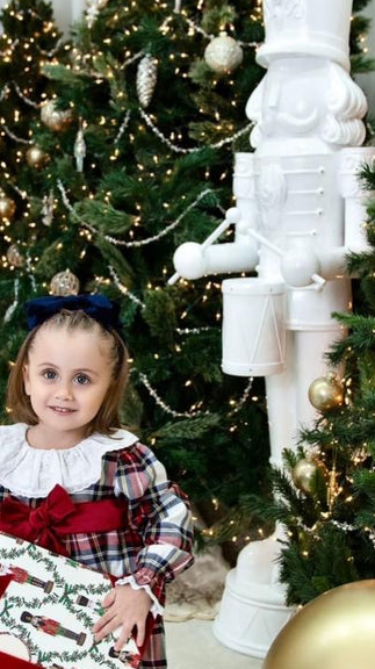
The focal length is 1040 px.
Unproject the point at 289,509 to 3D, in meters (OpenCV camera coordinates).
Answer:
(0.24, 0.42, 2.45)

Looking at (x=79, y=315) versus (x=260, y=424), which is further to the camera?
(x=260, y=424)

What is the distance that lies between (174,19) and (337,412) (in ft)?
4.58

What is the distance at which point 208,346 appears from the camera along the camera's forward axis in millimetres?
3154

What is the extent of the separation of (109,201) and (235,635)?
4.43 feet

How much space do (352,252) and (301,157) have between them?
0.38 metres

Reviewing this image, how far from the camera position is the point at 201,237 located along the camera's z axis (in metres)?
3.12

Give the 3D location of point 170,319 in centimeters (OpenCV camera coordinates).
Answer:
(-5, -4, 309)

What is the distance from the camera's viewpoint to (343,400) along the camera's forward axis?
2490 mm

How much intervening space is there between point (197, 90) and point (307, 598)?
1695 millimetres

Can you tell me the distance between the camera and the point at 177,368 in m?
3.17

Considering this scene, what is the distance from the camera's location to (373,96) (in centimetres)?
371

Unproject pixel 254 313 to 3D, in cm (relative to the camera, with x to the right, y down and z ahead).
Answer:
(17, -5, 263)

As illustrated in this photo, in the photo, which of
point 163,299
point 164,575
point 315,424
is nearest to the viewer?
point 164,575

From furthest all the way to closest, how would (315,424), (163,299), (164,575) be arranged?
(163,299), (315,424), (164,575)

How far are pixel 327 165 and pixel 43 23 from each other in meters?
1.66

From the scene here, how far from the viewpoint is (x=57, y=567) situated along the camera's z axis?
67.3 inches

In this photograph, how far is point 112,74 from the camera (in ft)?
10.5

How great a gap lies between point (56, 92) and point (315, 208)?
1268mm

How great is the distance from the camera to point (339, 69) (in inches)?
108

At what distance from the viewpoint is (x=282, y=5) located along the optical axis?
2692 millimetres

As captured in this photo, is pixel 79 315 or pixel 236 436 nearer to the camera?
pixel 79 315
